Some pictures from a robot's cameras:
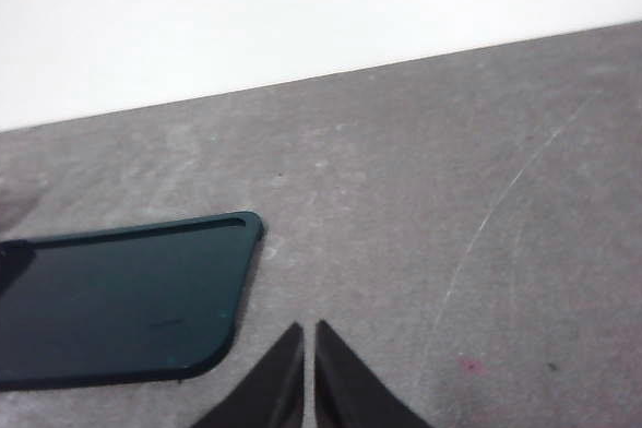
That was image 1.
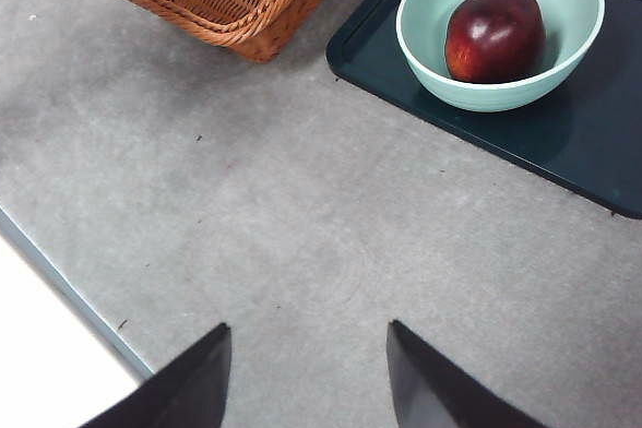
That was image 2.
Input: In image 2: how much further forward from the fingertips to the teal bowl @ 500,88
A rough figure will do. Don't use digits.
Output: Nineteen centimetres.
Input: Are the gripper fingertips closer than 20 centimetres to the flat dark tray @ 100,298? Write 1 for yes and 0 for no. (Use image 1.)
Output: 0
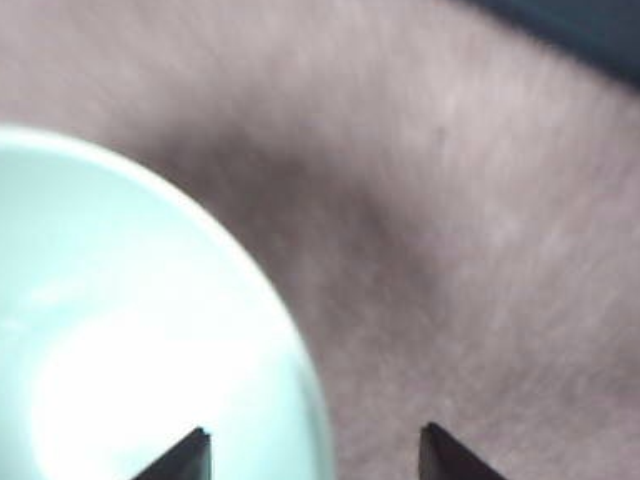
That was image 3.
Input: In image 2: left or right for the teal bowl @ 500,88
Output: Right.
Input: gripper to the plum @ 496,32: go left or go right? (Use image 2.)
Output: Right.
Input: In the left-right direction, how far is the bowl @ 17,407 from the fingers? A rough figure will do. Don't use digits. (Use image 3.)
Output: Left by seven centimetres.
